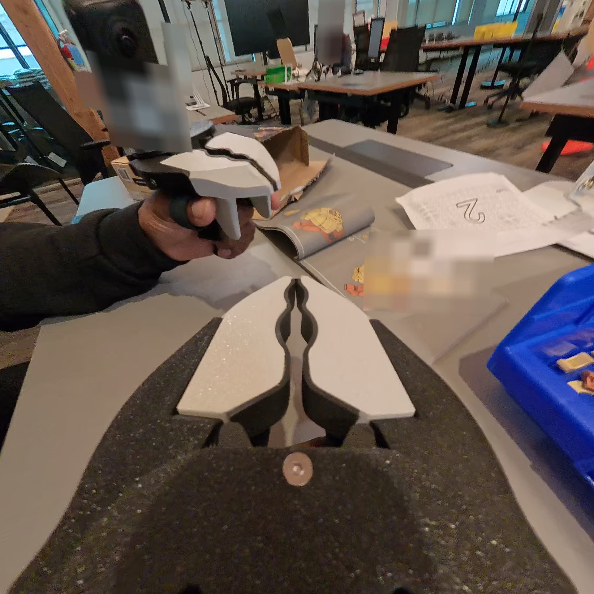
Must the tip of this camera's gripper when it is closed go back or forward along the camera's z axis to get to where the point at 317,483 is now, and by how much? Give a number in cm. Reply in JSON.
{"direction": "back", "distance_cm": 9.6}

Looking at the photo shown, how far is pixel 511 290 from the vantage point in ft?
0.831

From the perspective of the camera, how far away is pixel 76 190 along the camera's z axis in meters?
3.135

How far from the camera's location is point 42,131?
3.396m

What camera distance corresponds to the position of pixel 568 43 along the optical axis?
2.751 meters

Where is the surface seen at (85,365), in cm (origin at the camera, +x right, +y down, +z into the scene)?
(-21.0, 6.8, 24.7)

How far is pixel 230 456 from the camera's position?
51mm

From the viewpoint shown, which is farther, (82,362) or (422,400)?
(82,362)

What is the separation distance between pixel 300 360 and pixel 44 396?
23.6 centimetres

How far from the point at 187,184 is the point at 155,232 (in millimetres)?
82

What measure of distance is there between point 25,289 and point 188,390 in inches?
13.00

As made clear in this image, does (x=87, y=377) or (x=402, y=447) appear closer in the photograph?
(x=402, y=447)

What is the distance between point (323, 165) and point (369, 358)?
1.792ft

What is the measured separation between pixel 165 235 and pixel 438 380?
239 millimetres

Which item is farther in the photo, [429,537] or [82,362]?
[82,362]

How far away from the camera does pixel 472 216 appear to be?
0.335m

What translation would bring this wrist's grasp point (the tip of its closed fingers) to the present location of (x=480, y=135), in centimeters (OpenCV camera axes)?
(217.6, -190.3, 280.4)

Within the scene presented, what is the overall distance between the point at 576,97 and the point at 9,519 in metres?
2.030

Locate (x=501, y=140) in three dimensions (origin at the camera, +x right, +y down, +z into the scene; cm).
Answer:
(226.5, -173.4, 276.3)

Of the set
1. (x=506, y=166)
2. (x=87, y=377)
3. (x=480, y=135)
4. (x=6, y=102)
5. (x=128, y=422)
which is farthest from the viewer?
(x=480, y=135)

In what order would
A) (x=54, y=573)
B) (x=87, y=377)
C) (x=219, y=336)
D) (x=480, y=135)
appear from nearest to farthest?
1. (x=54, y=573)
2. (x=219, y=336)
3. (x=87, y=377)
4. (x=480, y=135)

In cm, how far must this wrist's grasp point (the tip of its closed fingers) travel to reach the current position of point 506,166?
53.2

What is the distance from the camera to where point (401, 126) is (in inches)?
138.52

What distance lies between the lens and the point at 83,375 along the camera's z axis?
239mm

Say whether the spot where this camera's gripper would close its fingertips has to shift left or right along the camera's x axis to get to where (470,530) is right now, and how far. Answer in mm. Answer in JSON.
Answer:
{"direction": "right", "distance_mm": 30}

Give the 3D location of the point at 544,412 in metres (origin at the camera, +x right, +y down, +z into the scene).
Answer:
(0.142, 0.066, 0.143)

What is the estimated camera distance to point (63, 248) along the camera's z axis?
258 mm
